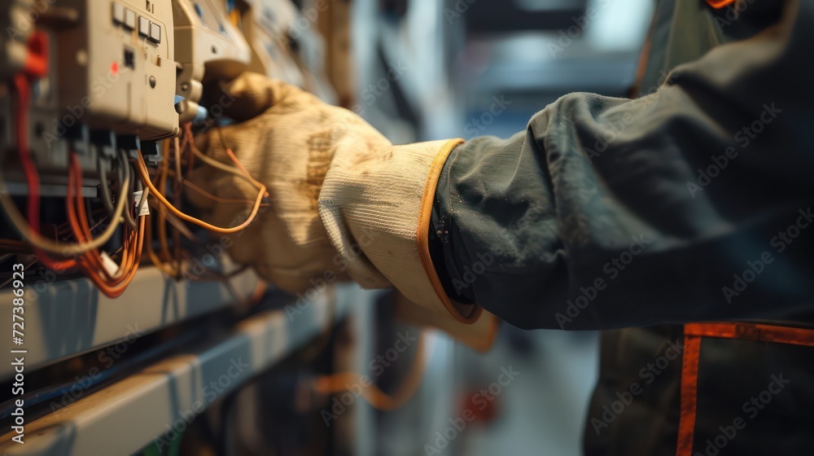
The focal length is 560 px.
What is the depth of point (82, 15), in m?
0.248
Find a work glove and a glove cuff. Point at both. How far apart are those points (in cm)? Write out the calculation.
Work glove: at (326, 197), depth ≈ 36.2 cm
Glove cuff: at (391, 222), depth ≈ 34.5 cm
Difference across the image ≈ 4.5 cm
Depth difference = 36.2 - 34.5 = 1.7 cm
Distance = sqrt(difference across the image^2 + depth difference^2) = sqrt(4.5^2 + 1.7^2) = 4.8 cm
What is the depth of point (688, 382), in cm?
40.8
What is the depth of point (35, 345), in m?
0.297
